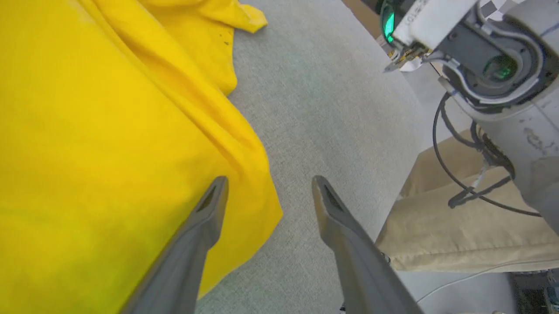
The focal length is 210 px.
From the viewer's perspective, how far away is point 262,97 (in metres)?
0.201

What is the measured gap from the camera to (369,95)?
312 millimetres

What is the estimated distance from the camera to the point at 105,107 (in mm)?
111

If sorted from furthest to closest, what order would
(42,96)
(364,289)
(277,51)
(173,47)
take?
(277,51) > (173,47) > (42,96) > (364,289)

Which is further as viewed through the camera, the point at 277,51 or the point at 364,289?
the point at 277,51

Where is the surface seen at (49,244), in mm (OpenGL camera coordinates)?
(-100, -40, -89)

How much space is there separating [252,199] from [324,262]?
86 millimetres

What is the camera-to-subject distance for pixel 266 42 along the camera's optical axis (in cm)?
23.2

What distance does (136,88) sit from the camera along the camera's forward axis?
114 millimetres

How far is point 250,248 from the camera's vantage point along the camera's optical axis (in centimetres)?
14.0

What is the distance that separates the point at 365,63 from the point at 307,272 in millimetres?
324

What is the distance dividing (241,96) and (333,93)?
0.127m

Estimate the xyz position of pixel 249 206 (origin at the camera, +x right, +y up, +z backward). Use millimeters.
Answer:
(-19, -36, -144)

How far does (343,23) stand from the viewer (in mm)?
365

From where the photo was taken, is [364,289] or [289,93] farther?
[289,93]

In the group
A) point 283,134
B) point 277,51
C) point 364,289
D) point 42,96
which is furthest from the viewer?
point 277,51

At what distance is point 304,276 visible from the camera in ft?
0.534

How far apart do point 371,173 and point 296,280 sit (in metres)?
0.148

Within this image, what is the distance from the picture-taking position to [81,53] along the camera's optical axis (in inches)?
4.26

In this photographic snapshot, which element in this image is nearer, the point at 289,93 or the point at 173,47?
the point at 173,47

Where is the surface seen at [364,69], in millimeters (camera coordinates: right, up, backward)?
(134, 130, -336)

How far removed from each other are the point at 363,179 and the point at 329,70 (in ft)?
0.473

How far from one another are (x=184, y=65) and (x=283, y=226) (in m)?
0.134
